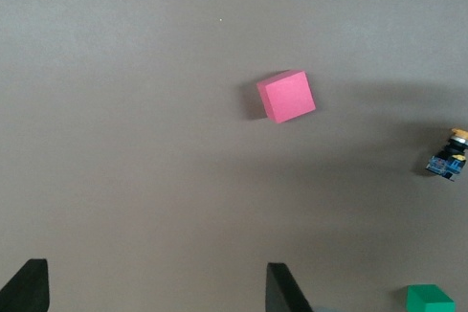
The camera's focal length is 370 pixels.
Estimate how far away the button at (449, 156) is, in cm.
57.3
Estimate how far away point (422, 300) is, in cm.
62.7
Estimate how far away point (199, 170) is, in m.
0.619
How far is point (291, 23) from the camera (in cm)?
56.7
